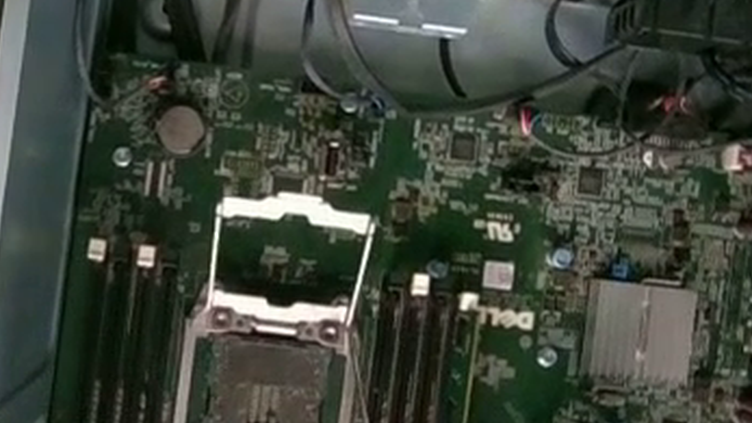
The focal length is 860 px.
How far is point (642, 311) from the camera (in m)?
0.370
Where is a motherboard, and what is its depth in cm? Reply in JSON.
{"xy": [519, 293], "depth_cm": 37.6}
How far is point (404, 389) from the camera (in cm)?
37.0
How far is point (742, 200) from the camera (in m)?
0.380
